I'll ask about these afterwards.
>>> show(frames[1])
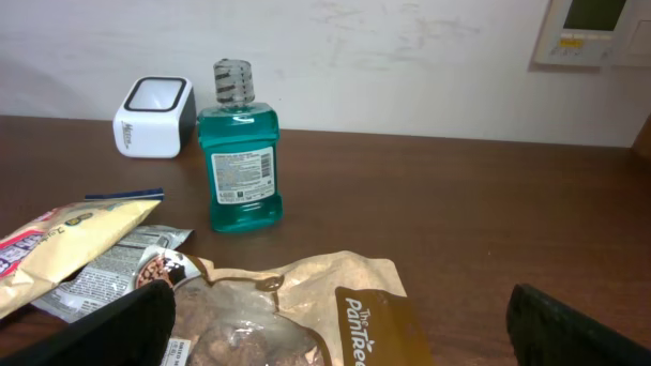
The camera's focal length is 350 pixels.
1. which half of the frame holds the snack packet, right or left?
Left.
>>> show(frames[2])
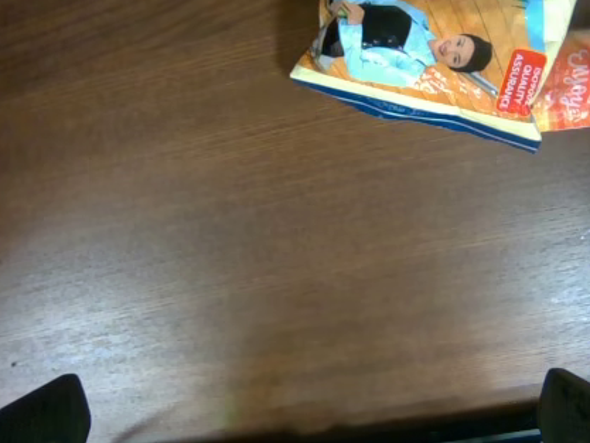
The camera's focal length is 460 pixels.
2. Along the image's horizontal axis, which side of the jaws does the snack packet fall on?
Right.
